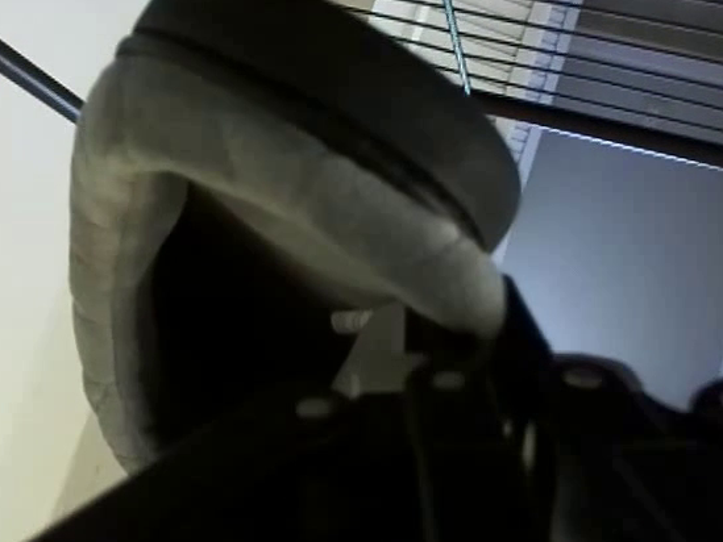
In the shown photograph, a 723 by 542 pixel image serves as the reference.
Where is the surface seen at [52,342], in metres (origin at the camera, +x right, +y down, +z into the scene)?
(-0.405, 0.094, 1.242)

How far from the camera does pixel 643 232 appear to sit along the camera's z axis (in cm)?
295.5

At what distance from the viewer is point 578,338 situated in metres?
2.896

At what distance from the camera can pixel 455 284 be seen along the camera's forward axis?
0.461ft

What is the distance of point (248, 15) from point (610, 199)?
294.7cm

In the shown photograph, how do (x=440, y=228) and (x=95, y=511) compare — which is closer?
(x=95, y=511)

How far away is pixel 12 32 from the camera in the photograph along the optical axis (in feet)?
3.149

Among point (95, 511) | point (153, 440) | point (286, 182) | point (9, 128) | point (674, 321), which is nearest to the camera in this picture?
point (95, 511)

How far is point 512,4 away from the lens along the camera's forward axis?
1.859 metres

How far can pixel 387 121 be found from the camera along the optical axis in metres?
0.135

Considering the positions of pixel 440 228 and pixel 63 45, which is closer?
pixel 440 228

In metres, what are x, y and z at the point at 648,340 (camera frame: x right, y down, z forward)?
(0.829, 0.197, 2.892)

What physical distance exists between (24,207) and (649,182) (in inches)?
90.29

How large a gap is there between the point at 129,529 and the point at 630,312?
2.925 m

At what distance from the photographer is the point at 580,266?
2934mm

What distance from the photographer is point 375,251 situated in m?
0.136

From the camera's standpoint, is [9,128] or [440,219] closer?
[440,219]

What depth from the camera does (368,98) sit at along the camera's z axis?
135 mm

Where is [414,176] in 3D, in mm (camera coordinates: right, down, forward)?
(7, -13, 136)

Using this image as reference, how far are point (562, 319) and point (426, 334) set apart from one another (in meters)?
2.819

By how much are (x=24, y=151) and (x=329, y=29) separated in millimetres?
987

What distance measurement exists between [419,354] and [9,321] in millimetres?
1070

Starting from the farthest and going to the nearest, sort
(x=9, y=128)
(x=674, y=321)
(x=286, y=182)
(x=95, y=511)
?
(x=674, y=321)
(x=9, y=128)
(x=286, y=182)
(x=95, y=511)
